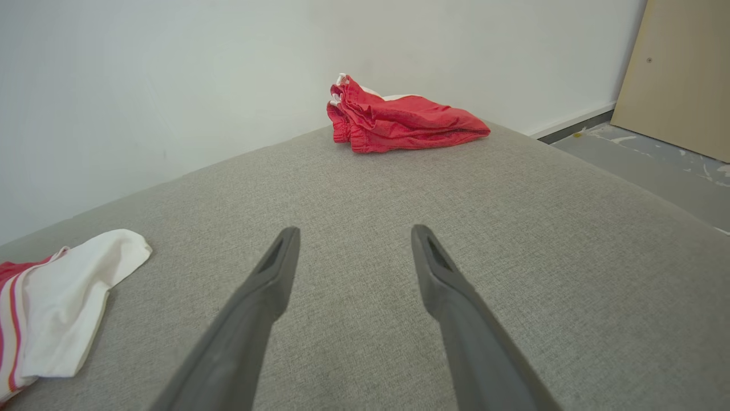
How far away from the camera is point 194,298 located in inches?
7.86

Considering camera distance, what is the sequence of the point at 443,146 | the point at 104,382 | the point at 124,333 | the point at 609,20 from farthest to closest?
1. the point at 609,20
2. the point at 443,146
3. the point at 124,333
4. the point at 104,382

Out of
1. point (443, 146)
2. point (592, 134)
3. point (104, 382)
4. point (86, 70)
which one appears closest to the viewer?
point (104, 382)

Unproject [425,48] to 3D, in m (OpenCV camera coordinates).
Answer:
(0.130, -0.377, 0.580)

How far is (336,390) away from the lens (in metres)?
0.14

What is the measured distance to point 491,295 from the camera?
168mm

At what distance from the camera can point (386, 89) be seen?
59.8cm

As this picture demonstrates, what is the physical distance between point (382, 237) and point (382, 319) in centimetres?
6.8

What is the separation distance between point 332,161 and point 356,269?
16.8 cm

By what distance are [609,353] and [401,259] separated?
12.5 centimetres

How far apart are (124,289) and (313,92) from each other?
474 mm

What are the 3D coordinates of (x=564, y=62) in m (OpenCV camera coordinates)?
(0.533, -0.433, 0.711)

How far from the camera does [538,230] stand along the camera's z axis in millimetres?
200

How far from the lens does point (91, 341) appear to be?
0.18m

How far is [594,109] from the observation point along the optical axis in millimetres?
843

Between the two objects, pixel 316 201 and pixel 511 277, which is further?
pixel 316 201

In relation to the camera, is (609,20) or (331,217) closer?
(331,217)

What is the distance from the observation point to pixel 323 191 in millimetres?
275

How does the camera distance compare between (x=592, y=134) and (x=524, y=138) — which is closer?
(x=524, y=138)

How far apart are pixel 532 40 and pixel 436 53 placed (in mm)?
270

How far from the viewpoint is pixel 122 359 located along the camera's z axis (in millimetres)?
173

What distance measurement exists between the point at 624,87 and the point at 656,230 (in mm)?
952

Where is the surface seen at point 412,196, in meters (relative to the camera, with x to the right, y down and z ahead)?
(0.043, -0.027, 0.248)
